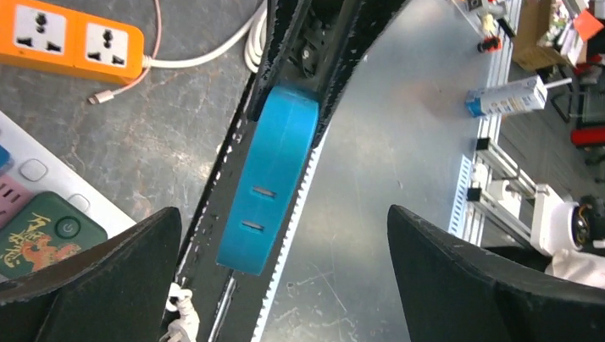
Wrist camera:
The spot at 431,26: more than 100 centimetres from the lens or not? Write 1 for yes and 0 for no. 0
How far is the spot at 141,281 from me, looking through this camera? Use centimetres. around 10 centimetres
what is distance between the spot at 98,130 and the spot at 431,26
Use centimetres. around 61 centimetres
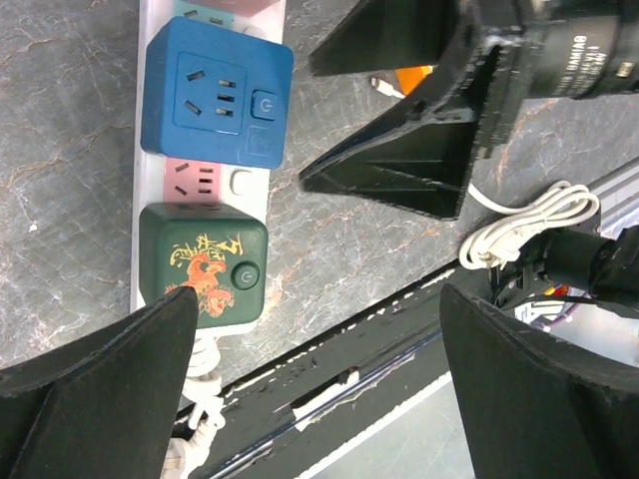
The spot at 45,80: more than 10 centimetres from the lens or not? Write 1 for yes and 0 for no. 1
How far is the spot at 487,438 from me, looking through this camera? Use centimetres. around 11 centimetres
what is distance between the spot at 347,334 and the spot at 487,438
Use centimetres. around 28 centimetres
